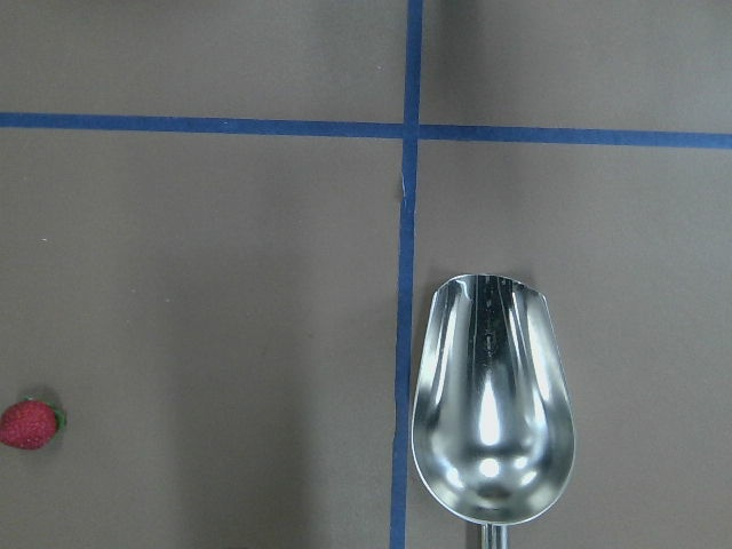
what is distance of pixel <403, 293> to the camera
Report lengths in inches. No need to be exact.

14

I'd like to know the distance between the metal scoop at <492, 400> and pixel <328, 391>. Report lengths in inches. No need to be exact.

4

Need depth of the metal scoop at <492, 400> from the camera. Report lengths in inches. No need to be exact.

13

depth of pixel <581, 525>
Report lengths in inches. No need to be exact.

14

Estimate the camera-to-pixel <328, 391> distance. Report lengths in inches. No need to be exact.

14

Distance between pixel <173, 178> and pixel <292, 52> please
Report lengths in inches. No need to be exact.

5

